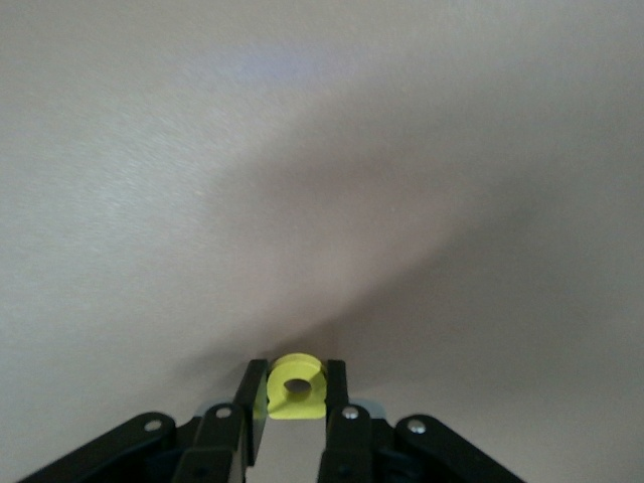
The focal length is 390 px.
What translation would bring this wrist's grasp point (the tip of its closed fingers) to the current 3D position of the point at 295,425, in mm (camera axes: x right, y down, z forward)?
(-2, 21, 8)

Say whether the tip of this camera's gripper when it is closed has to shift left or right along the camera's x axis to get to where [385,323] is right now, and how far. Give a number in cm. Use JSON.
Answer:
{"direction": "right", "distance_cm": 3.6}

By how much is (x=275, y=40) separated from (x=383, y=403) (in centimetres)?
15.4

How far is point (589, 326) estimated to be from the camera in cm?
16.6

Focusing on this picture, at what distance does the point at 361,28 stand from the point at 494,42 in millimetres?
50

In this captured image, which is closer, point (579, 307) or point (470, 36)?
point (470, 36)

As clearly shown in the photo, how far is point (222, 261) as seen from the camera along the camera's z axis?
0.514 feet

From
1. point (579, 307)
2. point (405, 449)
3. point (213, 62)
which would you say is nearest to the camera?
point (405, 449)

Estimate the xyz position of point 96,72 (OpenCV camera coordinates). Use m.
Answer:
(-0.084, -0.063, 0.142)

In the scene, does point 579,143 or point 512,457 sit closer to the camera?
point 579,143

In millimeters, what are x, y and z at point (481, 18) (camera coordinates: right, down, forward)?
(58, -83, 142)

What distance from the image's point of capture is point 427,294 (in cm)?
16.1

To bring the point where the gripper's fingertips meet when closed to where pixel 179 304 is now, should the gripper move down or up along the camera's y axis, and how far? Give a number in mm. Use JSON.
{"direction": "up", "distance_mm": 35}

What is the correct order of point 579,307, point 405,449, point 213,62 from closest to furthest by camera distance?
point 405,449
point 213,62
point 579,307

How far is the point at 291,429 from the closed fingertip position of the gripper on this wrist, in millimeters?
24

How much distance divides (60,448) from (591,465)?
241 mm

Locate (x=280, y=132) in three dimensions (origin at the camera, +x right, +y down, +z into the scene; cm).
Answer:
(-1.7, -4.2, 14.8)

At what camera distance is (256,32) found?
5.55 inches

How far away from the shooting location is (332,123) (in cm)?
14.8

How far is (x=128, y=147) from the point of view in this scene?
0.484 feet

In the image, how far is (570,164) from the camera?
0.153m

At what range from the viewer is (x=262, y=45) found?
0.142 m

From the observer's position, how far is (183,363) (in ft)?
0.540

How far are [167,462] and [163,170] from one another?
0.100 meters

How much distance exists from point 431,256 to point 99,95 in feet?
0.465

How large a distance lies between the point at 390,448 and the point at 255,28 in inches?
5.76
